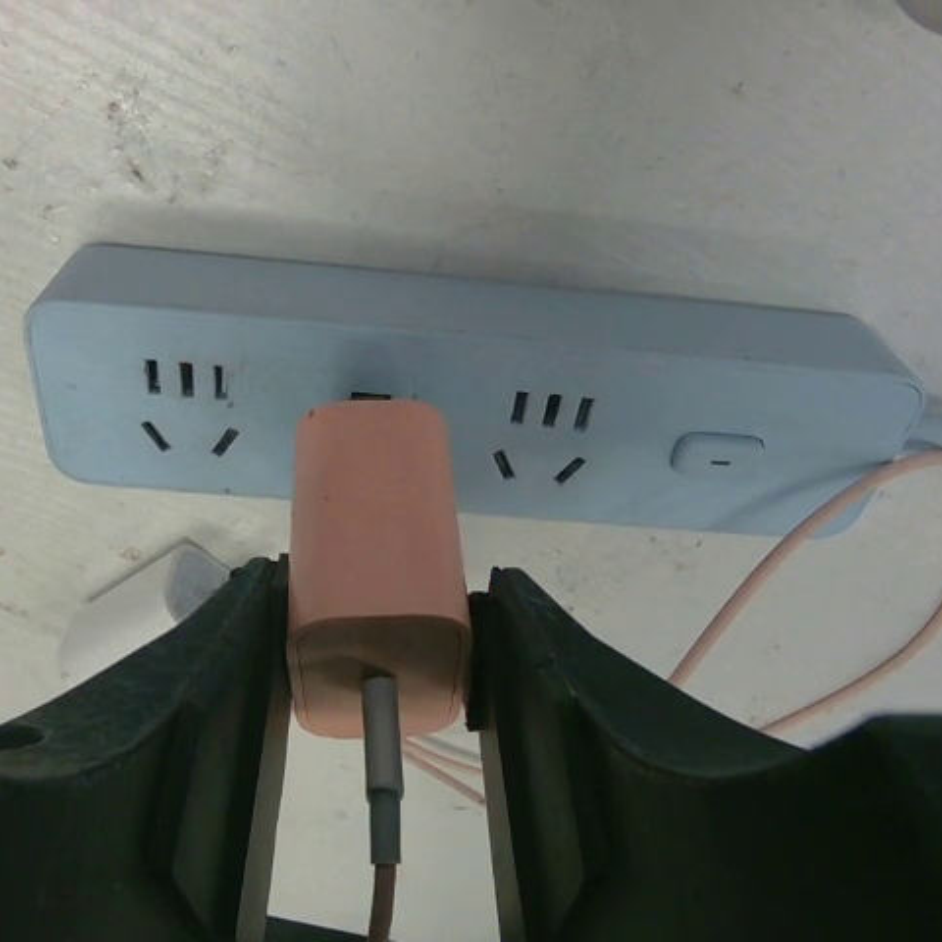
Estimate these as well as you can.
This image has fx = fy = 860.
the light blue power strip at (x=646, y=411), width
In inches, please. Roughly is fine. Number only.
2
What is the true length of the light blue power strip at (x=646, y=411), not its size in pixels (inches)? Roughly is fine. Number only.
7
